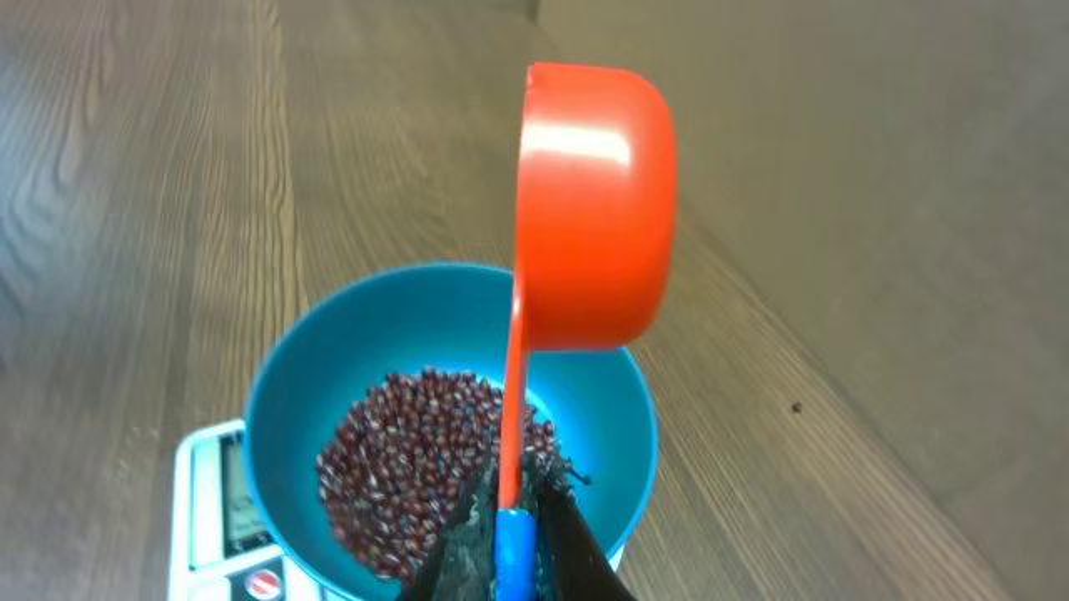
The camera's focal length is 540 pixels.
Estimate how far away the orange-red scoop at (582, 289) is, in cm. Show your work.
Physical size ≈ 2.8 cm
Edge pixels: (514, 285), (662, 294)
Apparent size = √((662 − 514)² + (294 − 285)²) = 148 px
Depth = focal length × physical size ÷ apparent size = 540 × 2.8 ÷ 148 = 10.2 cm
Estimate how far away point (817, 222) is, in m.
0.420
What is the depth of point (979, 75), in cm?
30.6
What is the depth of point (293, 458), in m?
0.239
